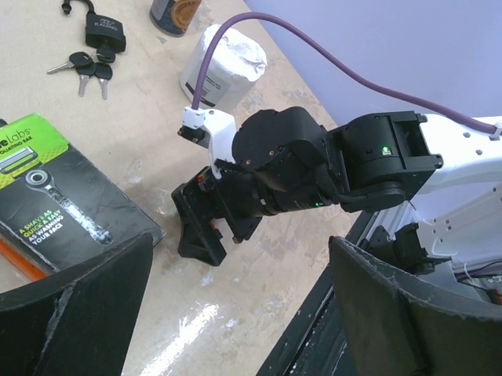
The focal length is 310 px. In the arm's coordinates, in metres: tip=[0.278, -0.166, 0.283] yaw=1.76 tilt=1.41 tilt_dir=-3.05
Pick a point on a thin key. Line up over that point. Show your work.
Thin key: at (79, 59)
Where the gripper would land: (120, 314)
Error right in the image ≈ -0.133 m
Error up in the image ≈ 0.331 m
Image right, in the arm's axes = (cos(yaw), sin(yaw)) = (cos(1.76), sin(1.76)) = (-0.188, 0.982)
Image up, in the arm's axes = (-sin(yaw), cos(yaw)) = (-0.982, -0.188)
Move = error right × image right + error up × image up = -0.133 × (-0.188, 0.982) + 0.331 × (-0.982, -0.188) = (-0.300, -0.193) m
New position = tip + move = (0.278, -0.166) + (-0.300, -0.193) = (-0.022, -0.359) m
Length of the move = √((-0.300)² + (-0.193)²) = 0.357 m
Lined up before the move (within 0.02 m)? 0.357 ≥ 0.02, so no
